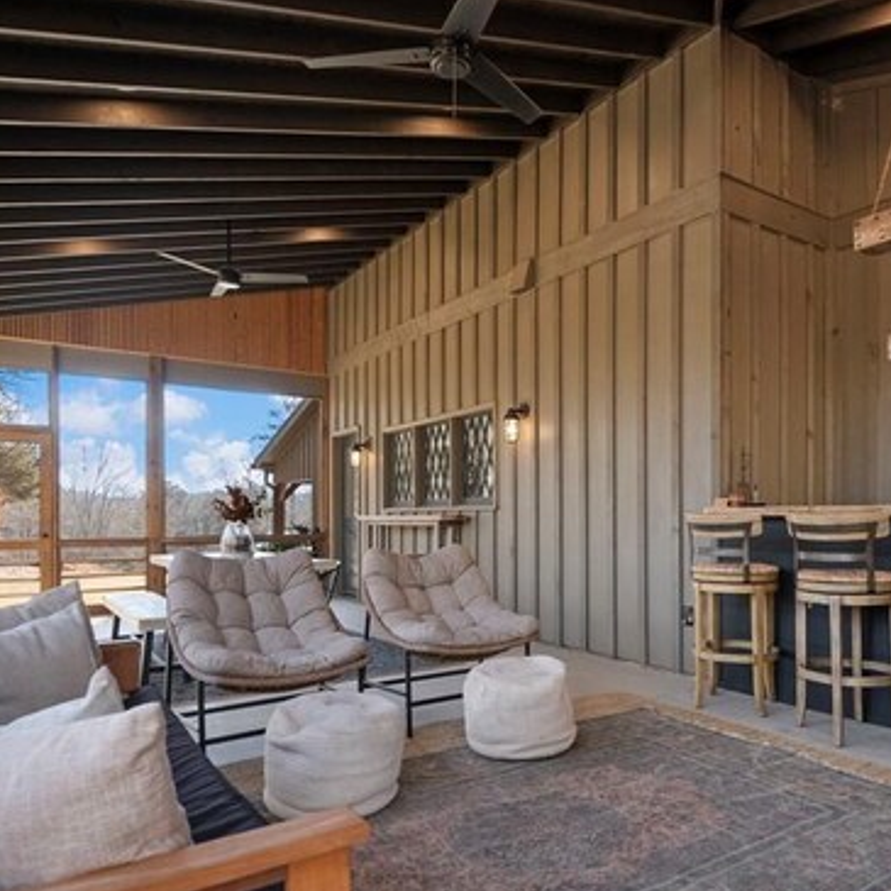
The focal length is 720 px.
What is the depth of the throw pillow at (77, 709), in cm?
136.6
